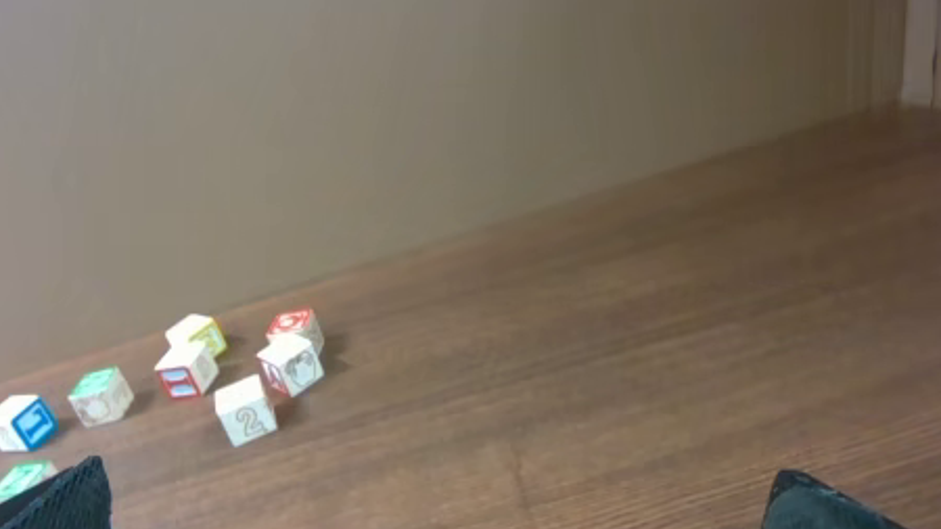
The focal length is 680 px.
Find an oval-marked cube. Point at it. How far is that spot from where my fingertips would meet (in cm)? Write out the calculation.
Where the fingertips would meet: pixel (435, 502), depth ≈ 9.5 cm
Oval-marked cube: pixel (17, 423), depth ≈ 49.4 cm
Forward = object depth − fingertip depth = 49.4 − 9.5 = 39.9 cm
Right of the fingertips ≈ -30.7 cm
Down from the fingertips ≈ 9.0 cm
Straight-line distance = √(forward² + right² + down²) = √(39.9² + (-30.7)² + 9.0²) = 51.1 cm
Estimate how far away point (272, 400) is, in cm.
47.4
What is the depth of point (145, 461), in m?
0.451
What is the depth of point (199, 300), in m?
0.629
